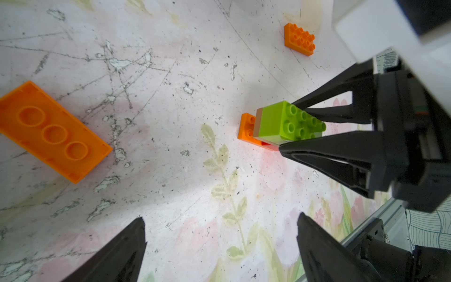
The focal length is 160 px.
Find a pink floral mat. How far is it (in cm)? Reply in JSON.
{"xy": [171, 171], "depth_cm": 15.7}
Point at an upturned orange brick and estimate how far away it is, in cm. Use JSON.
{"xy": [48, 131], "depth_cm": 10.7}
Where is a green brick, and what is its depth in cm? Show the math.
Position in the image: (275, 119)
Opposite edges: (254, 128), (313, 116)
Span in pixels = √((313 - 254)² + (128 - 116)²) = 60 px
Real span ≈ 5.8 cm
Depth = focal length · real span / span in pixels = 160 · 5.8 / 60 = 15.5 cm
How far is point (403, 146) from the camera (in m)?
0.09
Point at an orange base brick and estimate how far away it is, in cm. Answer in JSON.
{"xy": [248, 127], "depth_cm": 19.7}
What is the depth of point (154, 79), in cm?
15.5
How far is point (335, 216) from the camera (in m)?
0.30
